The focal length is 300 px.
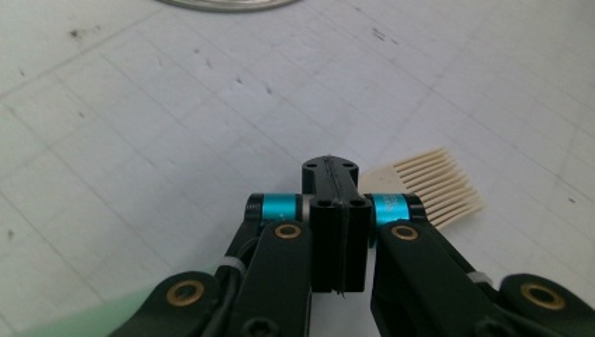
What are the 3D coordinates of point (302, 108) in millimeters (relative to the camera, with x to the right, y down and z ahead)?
(3, -26, 135)

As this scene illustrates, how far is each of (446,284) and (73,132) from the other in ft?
0.43

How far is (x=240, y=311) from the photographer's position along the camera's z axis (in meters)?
0.05

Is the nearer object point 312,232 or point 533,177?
point 312,232

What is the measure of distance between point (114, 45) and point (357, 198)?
0.422ft

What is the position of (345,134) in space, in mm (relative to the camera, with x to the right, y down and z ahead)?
(22, -14, 133)

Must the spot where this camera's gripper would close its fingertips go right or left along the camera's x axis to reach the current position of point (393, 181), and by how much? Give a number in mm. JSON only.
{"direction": "right", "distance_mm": 25}

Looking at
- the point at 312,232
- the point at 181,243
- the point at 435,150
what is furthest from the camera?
the point at 435,150

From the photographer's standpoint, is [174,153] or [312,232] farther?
[174,153]

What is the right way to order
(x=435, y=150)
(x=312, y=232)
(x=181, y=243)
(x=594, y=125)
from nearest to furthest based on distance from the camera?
(x=312, y=232)
(x=181, y=243)
(x=435, y=150)
(x=594, y=125)

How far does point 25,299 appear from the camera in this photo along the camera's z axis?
0.293 ft

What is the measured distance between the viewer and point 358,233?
0.238ft

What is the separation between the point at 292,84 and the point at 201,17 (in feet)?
0.19

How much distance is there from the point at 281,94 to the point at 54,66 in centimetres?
9.5

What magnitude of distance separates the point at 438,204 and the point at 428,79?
7.5 centimetres

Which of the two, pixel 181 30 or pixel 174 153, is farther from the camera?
pixel 181 30

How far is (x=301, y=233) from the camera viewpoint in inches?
2.63

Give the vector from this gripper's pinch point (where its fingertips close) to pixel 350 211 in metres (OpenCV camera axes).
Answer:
(0.002, 0.004, -0.041)

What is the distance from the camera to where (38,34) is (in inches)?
5.14

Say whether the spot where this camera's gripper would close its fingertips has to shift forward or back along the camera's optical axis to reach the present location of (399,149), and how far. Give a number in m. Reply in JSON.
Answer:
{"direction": "forward", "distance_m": 0.021}

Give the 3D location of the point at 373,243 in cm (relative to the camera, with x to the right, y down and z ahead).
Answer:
(2.0, 1.9, 7.6)

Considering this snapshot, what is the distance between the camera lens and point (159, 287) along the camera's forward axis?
0.183 feet

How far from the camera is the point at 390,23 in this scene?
170mm

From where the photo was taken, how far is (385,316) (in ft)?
0.22

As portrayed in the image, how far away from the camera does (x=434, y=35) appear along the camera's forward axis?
0.17 metres

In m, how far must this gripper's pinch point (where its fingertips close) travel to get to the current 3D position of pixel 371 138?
0.04

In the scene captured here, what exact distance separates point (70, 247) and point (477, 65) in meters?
0.20
